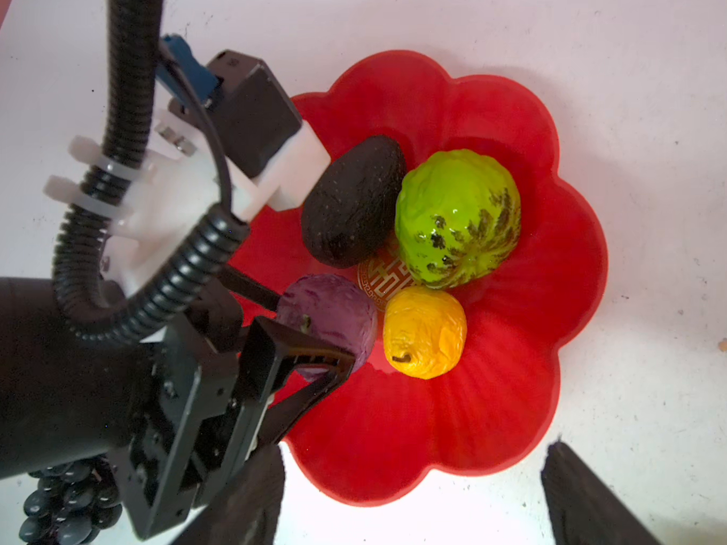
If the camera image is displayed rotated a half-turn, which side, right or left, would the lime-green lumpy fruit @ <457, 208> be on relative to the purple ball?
left
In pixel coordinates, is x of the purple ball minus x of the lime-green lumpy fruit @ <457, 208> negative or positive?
negative
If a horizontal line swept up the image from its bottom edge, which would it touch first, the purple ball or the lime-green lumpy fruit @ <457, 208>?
the purple ball
